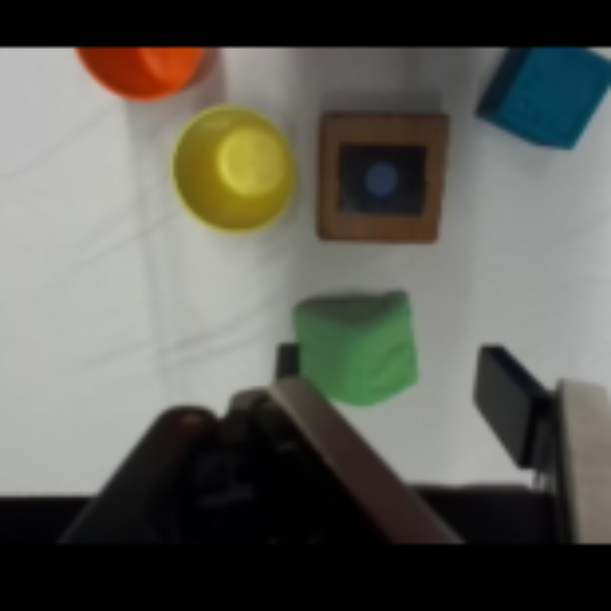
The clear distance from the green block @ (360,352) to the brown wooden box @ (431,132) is 5.8 centimeters.
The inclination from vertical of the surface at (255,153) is 89°.
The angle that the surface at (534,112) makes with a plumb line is 89°.
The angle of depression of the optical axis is 70°.
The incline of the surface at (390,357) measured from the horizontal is 34°.
